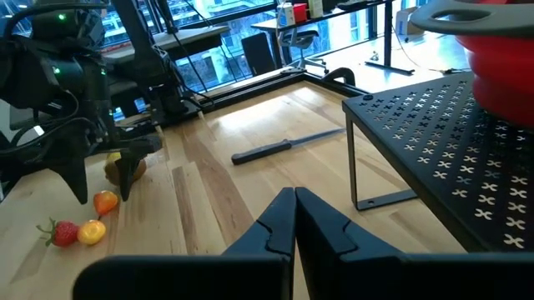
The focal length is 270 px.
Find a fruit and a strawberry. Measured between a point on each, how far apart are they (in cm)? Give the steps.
Fruit: at (92, 232), depth ≈ 35.3 cm
Strawberry: at (63, 232), depth ≈ 36.1 cm
Gap across the image ≈ 4.4 cm
Depth gap = 36.1 - 35.3 = 0.8 cm
Straight-line distance = √(gap across the image² + depth gap²) = √(4.4² + 0.8²) = 4.5 cm
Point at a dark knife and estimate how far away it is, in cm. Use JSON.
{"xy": [268, 150], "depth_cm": 46.9}
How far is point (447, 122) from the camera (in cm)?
19.4
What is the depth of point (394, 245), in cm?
27.4
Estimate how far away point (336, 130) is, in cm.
49.6
